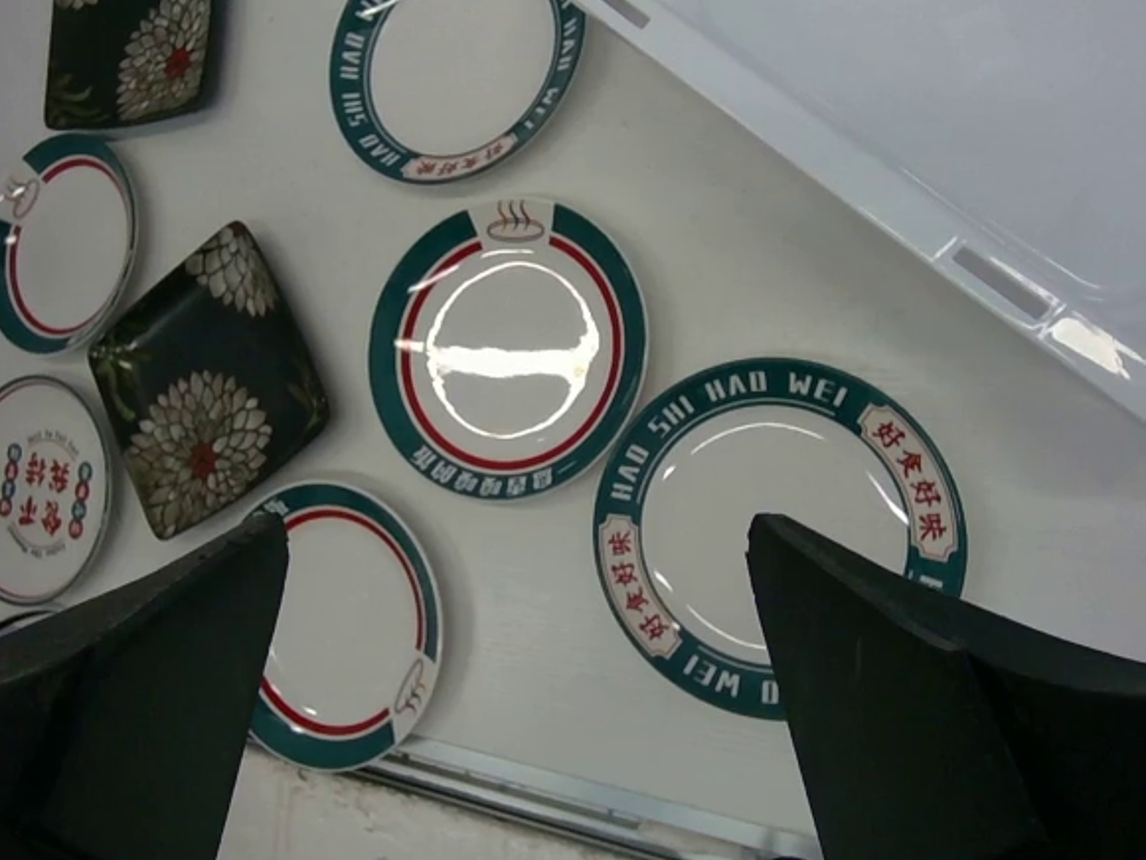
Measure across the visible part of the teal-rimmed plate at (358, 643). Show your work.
True size ~ 19.3 cm
Edges: (345, 770), (350, 487)
Size in the image = sqrt((350 - 345)**2 + (770 - 487)**2) = 283 px
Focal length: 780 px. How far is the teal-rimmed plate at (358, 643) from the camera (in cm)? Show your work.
Distance from the camera = focal length * true size / size in the image = 780 * 19.3 / 283 = 53.2 cm
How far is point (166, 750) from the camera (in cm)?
10.0
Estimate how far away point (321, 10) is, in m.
0.61
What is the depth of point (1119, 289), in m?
0.39
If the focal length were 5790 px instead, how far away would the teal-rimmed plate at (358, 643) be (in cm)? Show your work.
Distance from the camera = focal length * true size / size in the image = 5790 * 19.3 / 283 = 394.9 cm
